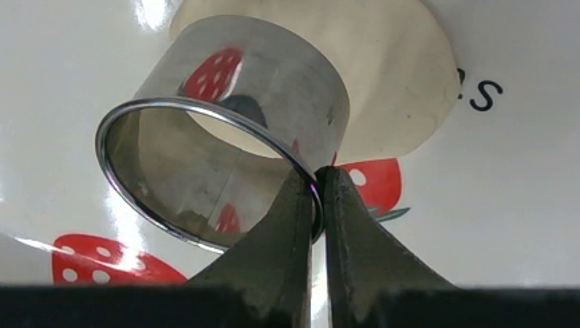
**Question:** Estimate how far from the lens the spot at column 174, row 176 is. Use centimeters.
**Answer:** Depth: 16.5 cm.

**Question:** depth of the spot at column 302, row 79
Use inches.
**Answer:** I'd say 5.5 in.

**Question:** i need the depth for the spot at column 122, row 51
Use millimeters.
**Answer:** The spot at column 122, row 51 sits about 197 mm away.

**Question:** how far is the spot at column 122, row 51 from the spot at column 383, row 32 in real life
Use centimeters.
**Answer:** Just about 8.9 cm.

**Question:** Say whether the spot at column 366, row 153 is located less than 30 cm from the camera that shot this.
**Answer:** Yes

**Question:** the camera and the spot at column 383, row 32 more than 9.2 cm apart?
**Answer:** Yes

